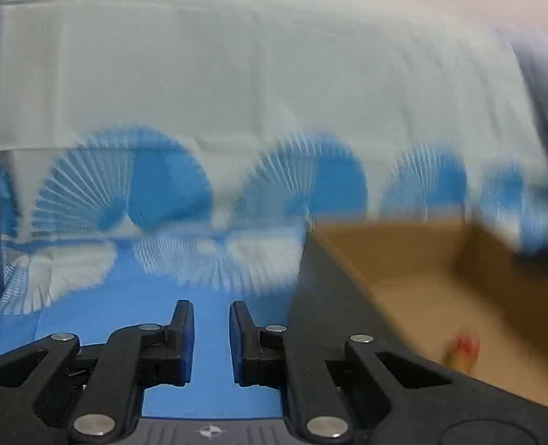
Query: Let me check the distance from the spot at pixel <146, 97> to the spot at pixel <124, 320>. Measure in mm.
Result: About 311mm, straight-line.
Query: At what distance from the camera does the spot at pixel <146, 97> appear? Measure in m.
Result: About 0.530m from the camera.
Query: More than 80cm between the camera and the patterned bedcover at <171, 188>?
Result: No.
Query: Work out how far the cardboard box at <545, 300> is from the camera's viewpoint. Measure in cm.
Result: Roughly 41.8cm from the viewpoint.
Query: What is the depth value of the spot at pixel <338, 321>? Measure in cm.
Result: The spot at pixel <338, 321> sits about 37.1cm away.
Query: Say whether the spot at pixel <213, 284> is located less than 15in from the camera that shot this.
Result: No.
